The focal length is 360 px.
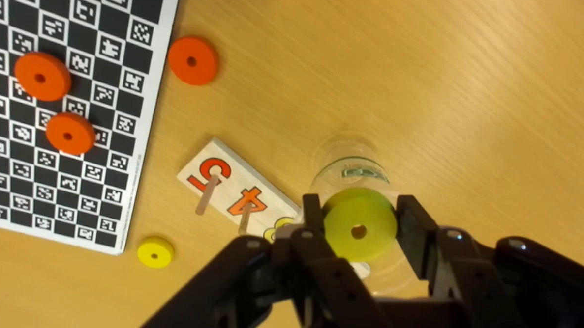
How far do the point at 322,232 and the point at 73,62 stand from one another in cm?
25.4

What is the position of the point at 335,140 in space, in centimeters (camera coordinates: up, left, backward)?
(2.0, -3.8, -31.3)

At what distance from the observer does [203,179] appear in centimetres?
32.7

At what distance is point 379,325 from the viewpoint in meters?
0.076

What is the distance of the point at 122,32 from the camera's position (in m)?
0.269

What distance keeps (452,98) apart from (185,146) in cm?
22.9

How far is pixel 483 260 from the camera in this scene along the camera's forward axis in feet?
0.338

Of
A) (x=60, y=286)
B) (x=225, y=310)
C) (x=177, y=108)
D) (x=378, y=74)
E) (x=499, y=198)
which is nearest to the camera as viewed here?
(x=225, y=310)

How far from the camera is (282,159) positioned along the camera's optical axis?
0.326m

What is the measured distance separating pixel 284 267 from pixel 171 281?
0.341 m

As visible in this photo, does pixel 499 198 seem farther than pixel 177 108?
Yes

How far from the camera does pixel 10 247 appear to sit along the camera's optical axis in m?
0.399

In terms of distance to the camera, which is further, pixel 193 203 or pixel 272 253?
pixel 193 203

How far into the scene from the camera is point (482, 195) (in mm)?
332

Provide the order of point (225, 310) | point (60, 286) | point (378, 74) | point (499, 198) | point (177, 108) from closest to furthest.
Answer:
point (225, 310)
point (378, 74)
point (177, 108)
point (499, 198)
point (60, 286)

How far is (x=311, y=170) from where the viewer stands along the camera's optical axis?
330 mm

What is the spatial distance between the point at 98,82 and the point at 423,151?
10.81 inches

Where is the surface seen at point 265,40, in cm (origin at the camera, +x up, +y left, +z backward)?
(9.4, 2.0, -27.5)

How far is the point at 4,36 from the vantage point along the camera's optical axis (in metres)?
0.269

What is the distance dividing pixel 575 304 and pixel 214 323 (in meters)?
0.096

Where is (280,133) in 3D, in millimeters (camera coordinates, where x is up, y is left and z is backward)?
(27, 10, -313)

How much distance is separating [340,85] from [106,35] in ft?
0.592

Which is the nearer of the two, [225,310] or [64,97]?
[225,310]
